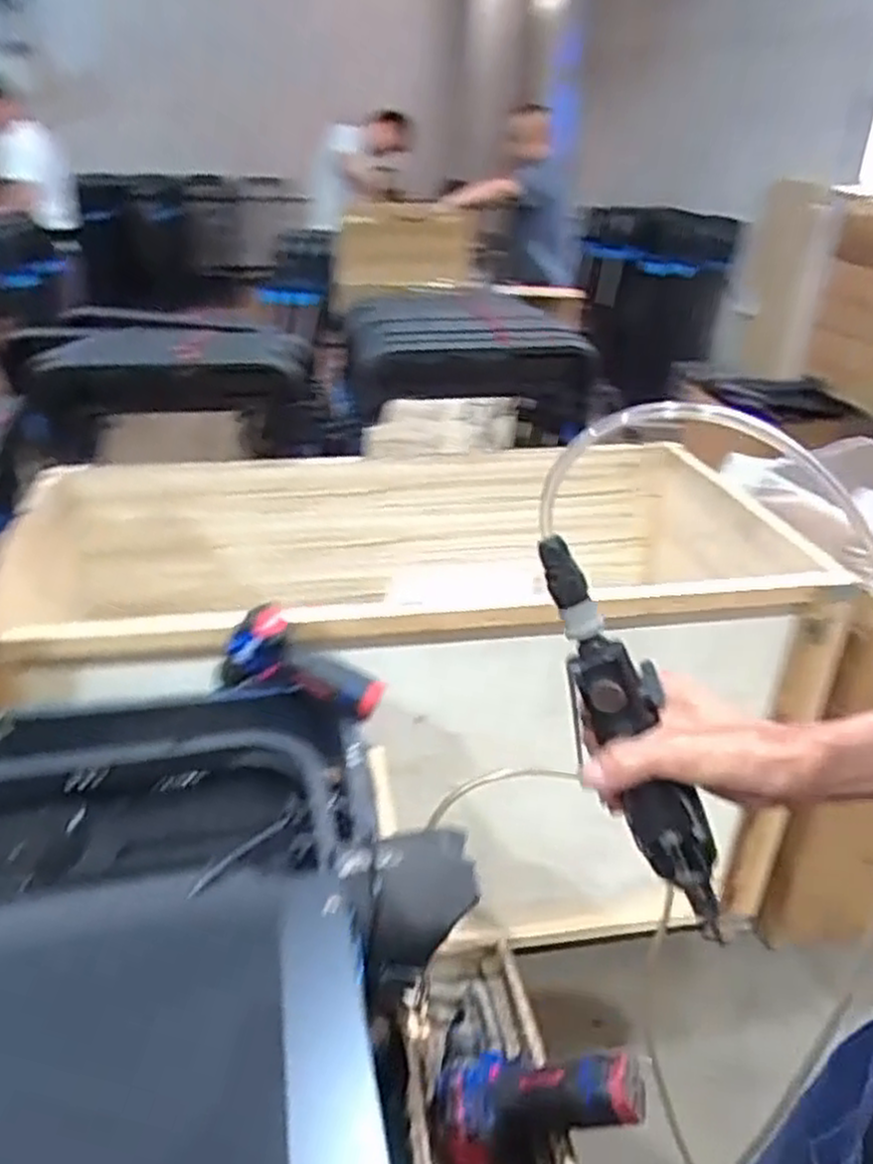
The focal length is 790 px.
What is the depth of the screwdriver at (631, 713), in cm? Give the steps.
Edges: (567, 546), (698, 918)
Physical size across the line of sight ~ 25.6 cm
Size in the image = sqrt((698 - 567)**2 + (918 - 546)**2) = 394 px
Distance = focal length * physical size / size in the image = 790 * 25.6 / 394 = 51.3 cm
